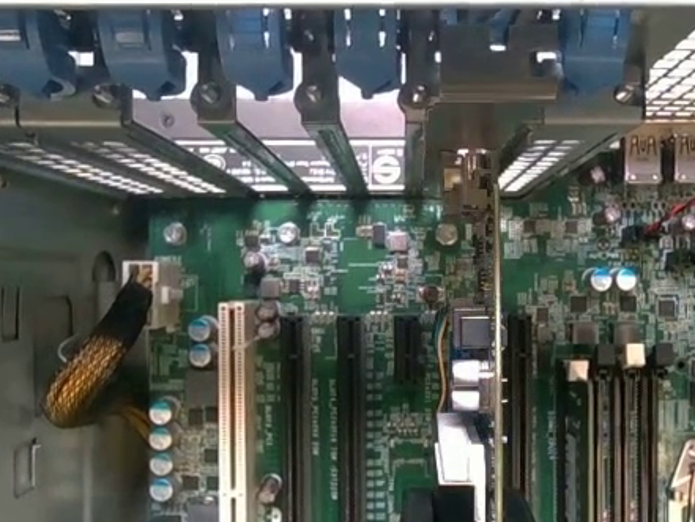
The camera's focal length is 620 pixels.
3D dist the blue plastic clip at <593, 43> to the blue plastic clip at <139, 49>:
0.08m
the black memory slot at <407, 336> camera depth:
0.23m
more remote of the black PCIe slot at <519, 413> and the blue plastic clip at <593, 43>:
the black PCIe slot
